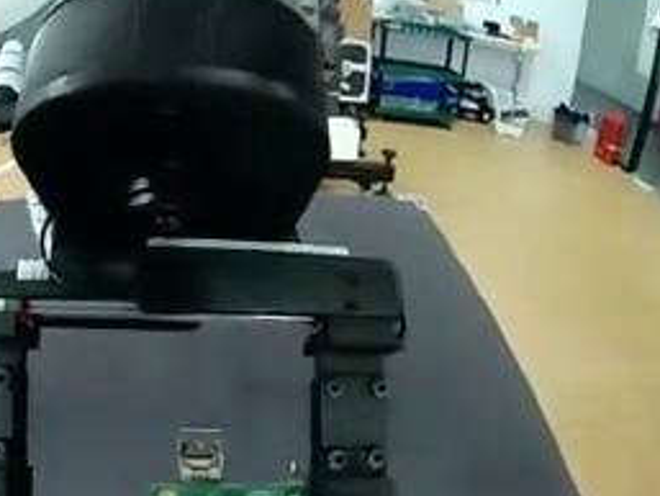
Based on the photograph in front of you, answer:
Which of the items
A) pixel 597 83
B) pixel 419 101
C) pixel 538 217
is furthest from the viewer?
pixel 597 83

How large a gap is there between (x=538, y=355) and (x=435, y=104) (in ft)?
8.347

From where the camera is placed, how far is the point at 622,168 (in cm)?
396.6

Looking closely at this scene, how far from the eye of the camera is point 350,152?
251.4cm

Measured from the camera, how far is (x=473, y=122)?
411.5cm

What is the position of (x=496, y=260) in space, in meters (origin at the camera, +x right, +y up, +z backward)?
(0.712, -0.032, -2.250)

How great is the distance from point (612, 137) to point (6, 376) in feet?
14.989

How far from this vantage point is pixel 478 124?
162.02 inches

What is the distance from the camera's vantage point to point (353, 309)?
15.1 centimetres

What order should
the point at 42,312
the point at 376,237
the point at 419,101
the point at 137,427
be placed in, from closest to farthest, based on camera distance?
the point at 42,312 < the point at 137,427 < the point at 376,237 < the point at 419,101

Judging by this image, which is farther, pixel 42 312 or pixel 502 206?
pixel 502 206

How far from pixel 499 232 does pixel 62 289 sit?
2525 mm

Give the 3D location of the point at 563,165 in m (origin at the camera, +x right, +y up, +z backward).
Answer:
(1.668, 0.645, -3.611)

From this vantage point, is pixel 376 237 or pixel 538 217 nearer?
pixel 376 237

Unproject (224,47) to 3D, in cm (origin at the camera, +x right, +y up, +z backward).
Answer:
(-1.8, 3.7, -9.3)

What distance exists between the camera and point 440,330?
1.671ft

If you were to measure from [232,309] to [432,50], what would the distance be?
4.252m

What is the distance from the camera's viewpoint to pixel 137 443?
34.9 centimetres

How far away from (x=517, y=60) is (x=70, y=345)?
4.583m

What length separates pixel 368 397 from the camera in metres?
0.151

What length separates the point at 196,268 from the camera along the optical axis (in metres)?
0.144

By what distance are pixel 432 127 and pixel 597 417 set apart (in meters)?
2.729

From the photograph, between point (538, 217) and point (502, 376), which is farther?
point (538, 217)
